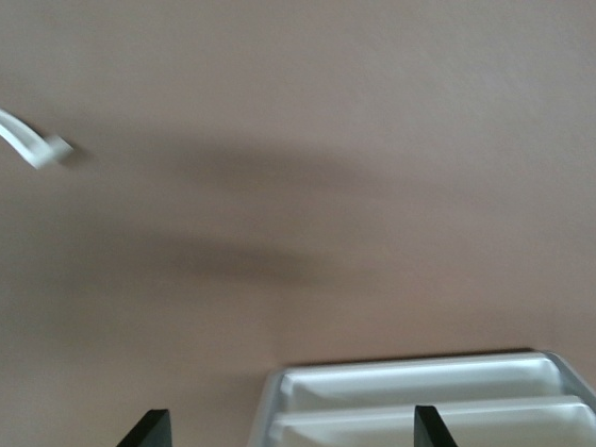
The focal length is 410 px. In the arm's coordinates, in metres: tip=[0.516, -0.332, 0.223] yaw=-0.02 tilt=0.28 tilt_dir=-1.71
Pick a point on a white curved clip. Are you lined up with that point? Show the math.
White curved clip: pixel (36, 149)
Spot straight below the gripper: (317, 238)
Error right in the image ≈ -0.232 m
Error up in the image ≈ 0.084 m
Image right, in the arm's axes = (cos(yaw), sin(yaw)) = (cos(-0.02), sin(-0.02)) = (1.000, -0.020)
Image up, in the arm's axes = (-sin(yaw), cos(yaw)) = (0.020, 1.000)
Move = error right × image right + error up × image up = -0.232 × (1.000, -0.020) + 0.084 × (0.020, 1.000) = (-0.230, 0.089) m
Target = tip + move = (0.516, -0.332) + (-0.230, 0.089) = (0.286, -0.243) m
Distance to move = √((-0.230)² + 0.089²) = 0.247 m
Lined up (within 0.02 m)? 0.247 ≥ 0.02, so no
